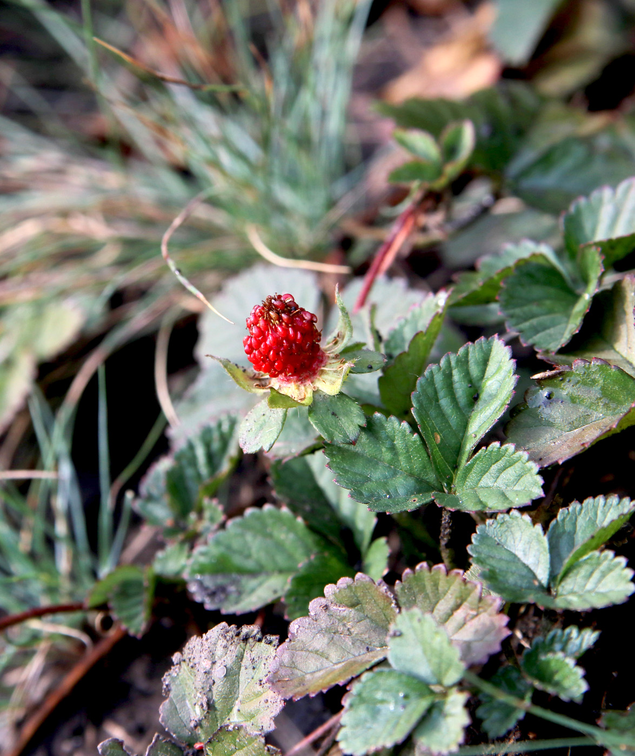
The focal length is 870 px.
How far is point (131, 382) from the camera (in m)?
0.216
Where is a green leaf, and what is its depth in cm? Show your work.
Location: (483, 113)
Edges: (378, 109), (532, 121)
Apparent size = √((532 − 378)² + (121 − 109)²) = 154 px
Actual size ≈ 3.3 cm
Depth = focal length × actual size / apparent size = 870 × 3.3 / 154 = 18.6 cm
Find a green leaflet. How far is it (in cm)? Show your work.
Location: (462, 402)
Edges: (432, 463), (494, 336)
Apparent size = √((494 − 432)² + (463 − 336)²) = 141 px
Actual size ≈ 2.0 cm
Depth = focal length × actual size / apparent size = 870 × 2.0 / 141 = 12.3 cm
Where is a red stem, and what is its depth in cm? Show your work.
Location: (389, 249)
Edges: (353, 311), (421, 194)
Apparent size = √((421 − 353)² + (311 − 194)²) = 135 px
Actual size ≈ 2.6 cm
Depth = focal length × actual size / apparent size = 870 × 2.6 / 135 = 16.8 cm
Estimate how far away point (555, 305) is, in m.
0.136
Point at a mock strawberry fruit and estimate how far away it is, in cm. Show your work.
Location: (283, 339)
Edges: (262, 303), (307, 380)
Apparent size = √((307 − 262)² + (380 − 303)²) = 89 px
Actual size ≈ 1.2 cm
Depth = focal length × actual size / apparent size = 870 × 1.2 / 89 = 11.7 cm
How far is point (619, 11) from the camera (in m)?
0.225
